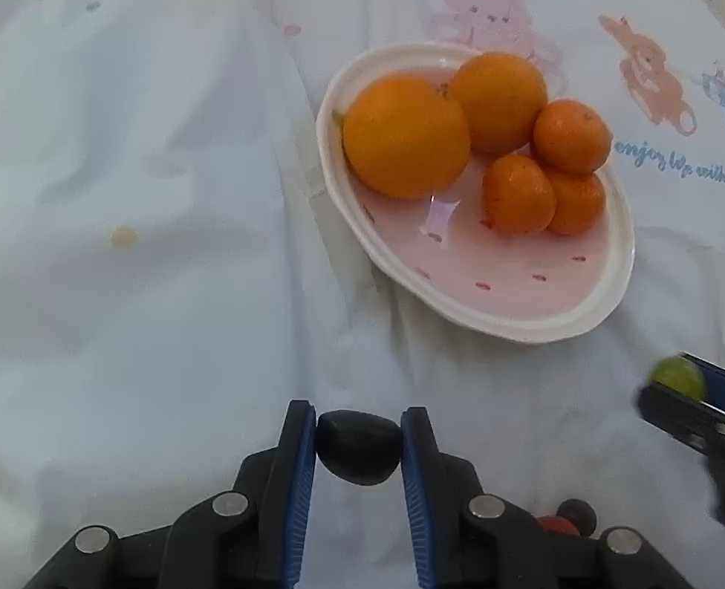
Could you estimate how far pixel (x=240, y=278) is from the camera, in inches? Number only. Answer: 7.2
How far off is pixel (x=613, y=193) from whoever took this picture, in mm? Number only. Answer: 258
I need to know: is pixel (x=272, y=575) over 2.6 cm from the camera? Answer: Yes
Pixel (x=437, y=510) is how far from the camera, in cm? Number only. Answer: 7.8
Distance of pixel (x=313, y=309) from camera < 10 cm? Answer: No
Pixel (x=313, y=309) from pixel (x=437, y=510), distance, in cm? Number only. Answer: 12.4
